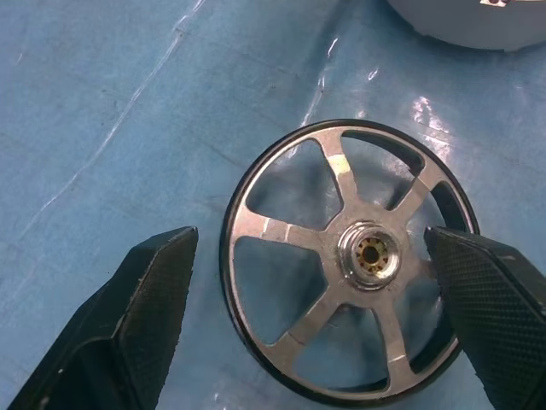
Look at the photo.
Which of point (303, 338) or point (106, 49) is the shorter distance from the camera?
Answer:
Point (303, 338) is in front.
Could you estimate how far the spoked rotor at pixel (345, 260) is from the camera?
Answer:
The spoked rotor at pixel (345, 260) sits about 9.8 cm away.
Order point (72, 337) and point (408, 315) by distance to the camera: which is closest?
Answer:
Pretty sure it's point (72, 337).
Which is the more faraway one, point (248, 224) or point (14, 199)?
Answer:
Point (14, 199) is farther.
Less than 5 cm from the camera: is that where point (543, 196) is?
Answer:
No
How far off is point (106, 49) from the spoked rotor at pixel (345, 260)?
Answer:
Roughly 13.9 cm in a straight line.
